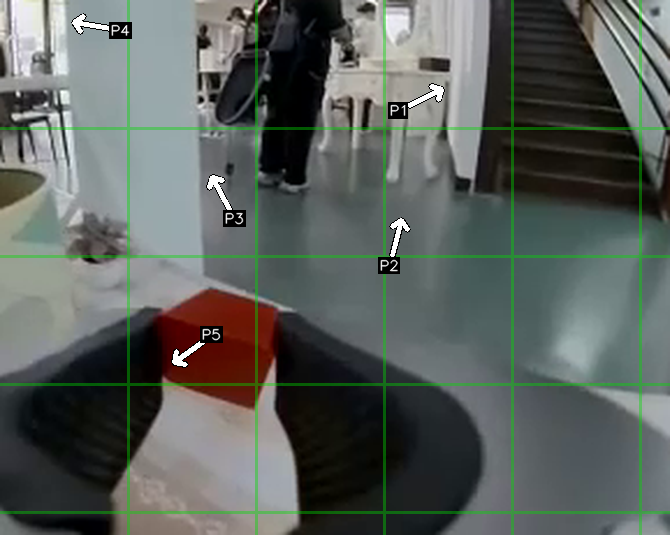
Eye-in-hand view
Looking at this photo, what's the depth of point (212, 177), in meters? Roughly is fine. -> 2.4 meters
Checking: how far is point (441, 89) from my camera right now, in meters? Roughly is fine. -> 2.4 meters
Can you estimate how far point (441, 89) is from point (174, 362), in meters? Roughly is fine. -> 2.8 meters
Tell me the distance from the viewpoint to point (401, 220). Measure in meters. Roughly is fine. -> 2.1 meters
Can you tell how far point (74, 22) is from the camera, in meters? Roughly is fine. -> 0.5 meters
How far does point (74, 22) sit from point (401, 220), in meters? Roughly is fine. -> 1.9 meters
